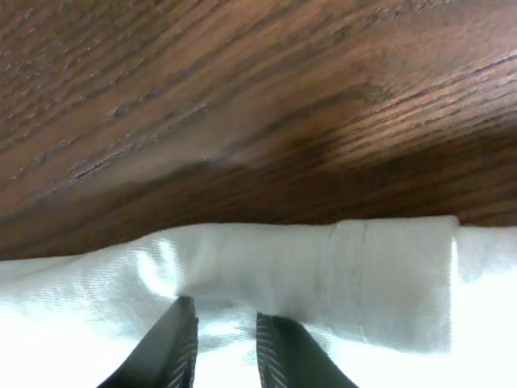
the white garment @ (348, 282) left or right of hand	Right
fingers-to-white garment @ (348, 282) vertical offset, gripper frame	Up: 2.1 cm
